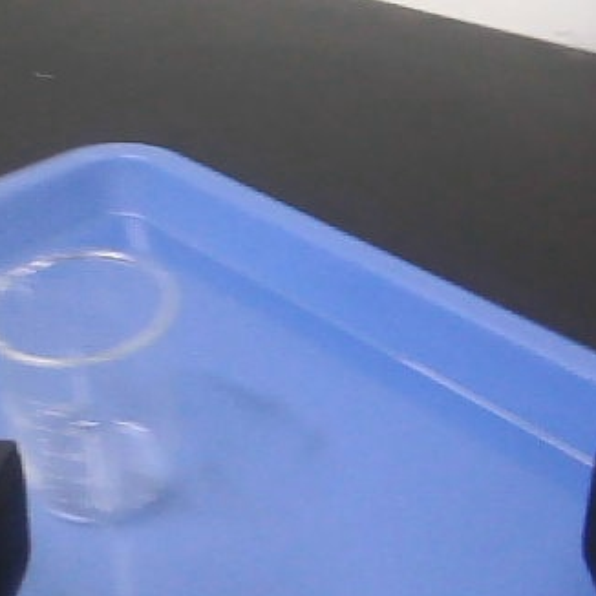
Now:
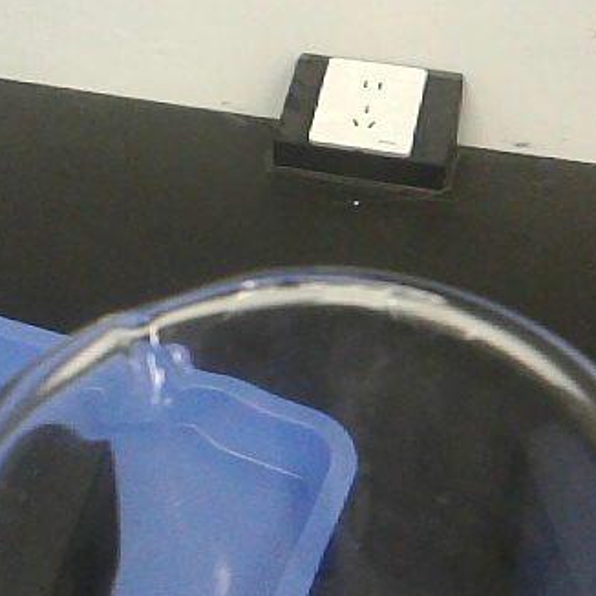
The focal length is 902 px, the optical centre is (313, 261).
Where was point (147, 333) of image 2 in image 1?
moved
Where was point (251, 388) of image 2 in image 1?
moved
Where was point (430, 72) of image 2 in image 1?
out of view
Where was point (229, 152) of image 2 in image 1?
[564, 85]
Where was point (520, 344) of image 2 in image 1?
out of view
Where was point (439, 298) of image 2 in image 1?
moved
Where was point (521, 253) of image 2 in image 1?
out of view
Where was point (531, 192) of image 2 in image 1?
out of view
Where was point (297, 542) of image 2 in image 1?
out of view
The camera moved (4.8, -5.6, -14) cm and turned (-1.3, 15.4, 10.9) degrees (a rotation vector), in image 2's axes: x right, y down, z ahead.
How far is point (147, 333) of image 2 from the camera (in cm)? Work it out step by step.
In image 1: it moved, so can't triangulate
Estimated depth ~ 10.9 cm
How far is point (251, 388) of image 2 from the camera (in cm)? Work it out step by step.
In image 1: it moved, so can't triangulate
Estimated depth ~ 11.6 cm
